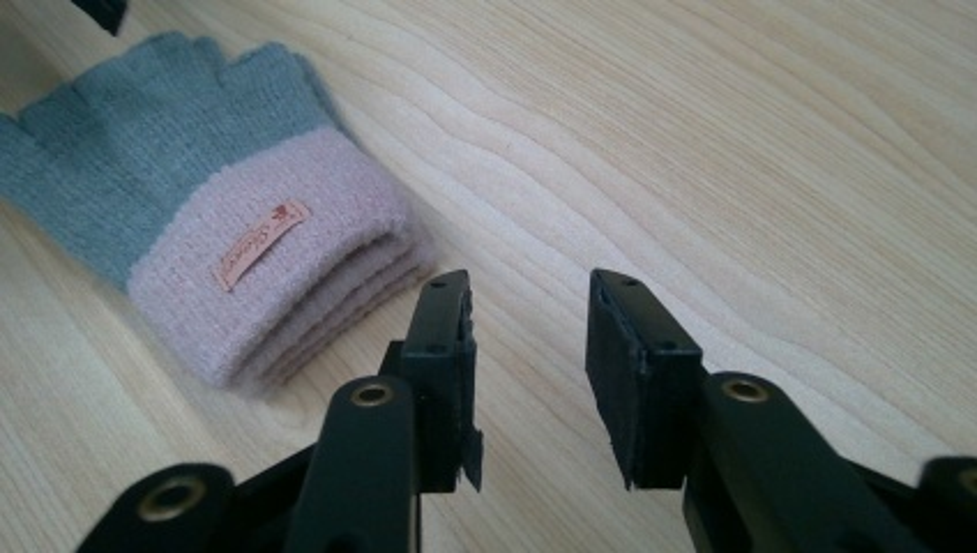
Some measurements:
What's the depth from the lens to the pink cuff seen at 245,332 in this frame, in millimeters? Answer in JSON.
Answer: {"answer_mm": 133}
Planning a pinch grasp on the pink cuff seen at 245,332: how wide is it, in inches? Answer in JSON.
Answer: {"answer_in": 3.1}
